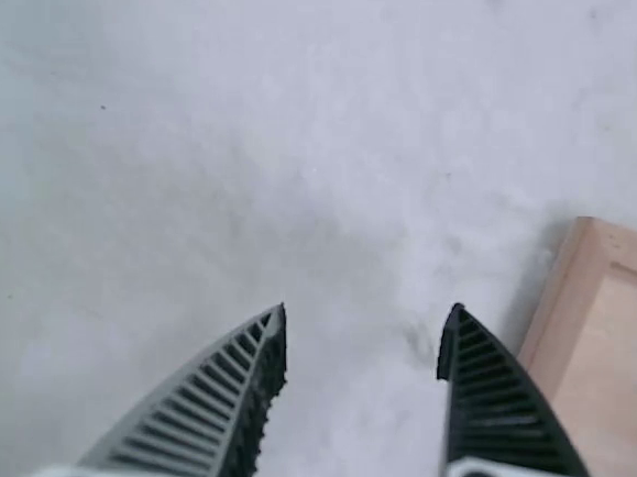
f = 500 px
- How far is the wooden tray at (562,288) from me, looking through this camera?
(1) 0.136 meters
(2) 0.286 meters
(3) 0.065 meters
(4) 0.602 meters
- 1
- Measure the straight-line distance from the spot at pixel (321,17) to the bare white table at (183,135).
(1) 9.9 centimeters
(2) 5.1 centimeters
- 2
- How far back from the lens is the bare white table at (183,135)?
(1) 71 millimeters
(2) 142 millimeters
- 2
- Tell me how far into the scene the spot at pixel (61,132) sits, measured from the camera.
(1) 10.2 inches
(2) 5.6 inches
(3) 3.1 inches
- 2
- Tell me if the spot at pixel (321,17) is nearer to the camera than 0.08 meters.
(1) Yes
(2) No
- 2
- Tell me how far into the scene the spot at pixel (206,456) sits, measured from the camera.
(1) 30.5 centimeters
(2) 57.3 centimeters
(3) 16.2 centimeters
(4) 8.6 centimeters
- 4
